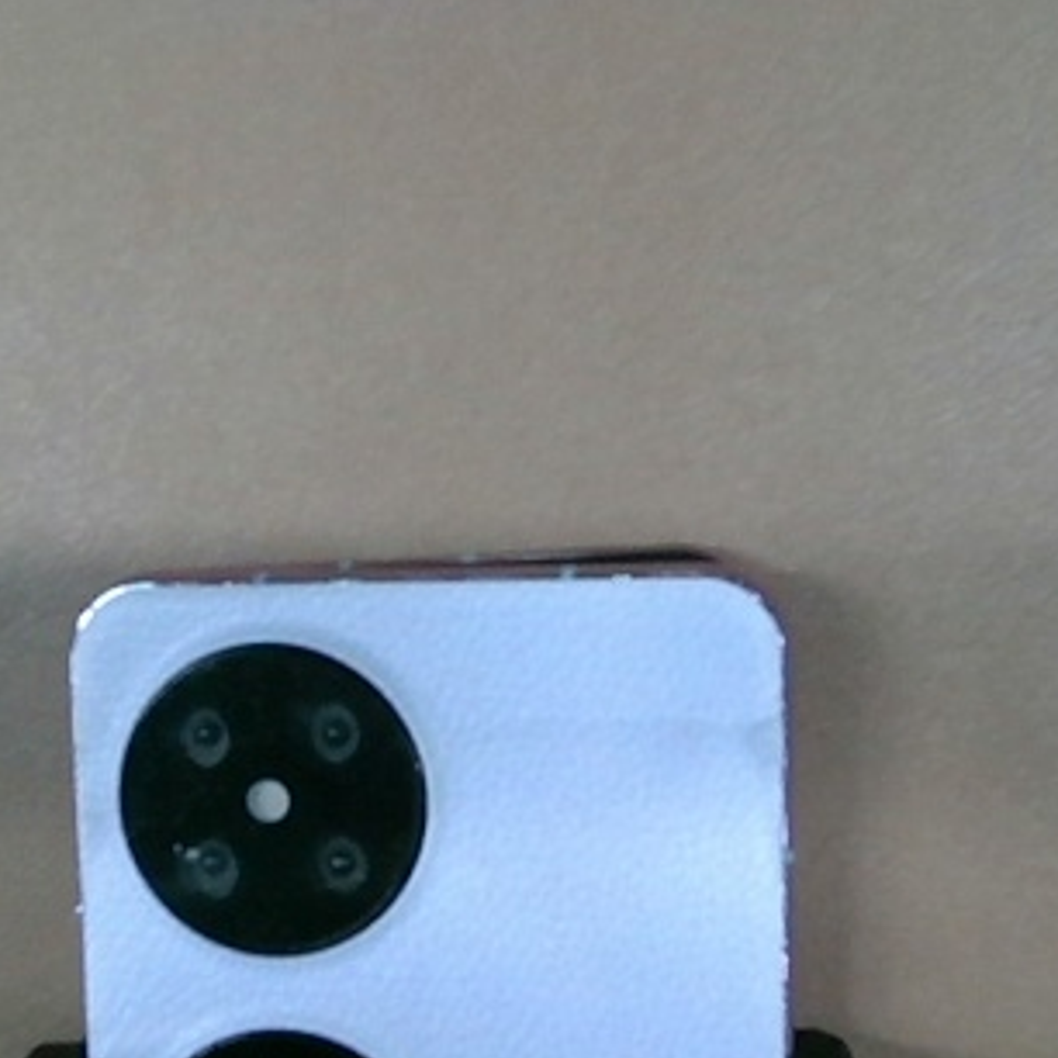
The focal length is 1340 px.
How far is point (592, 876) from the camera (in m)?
0.13
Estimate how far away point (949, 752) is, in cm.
14.3
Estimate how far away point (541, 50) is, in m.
0.14
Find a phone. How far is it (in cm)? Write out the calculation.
Pixel: (433, 828)
Endpoints: (89, 971), (788, 967)
Apparent size = sqrt((788 - 89)**2 + (971 - 967)**2) = 699 px
True size ~ 7.0 cm
Depth = focal length * true size / apparent size = 1340 * 7.0 / 699 = 13.4 cm
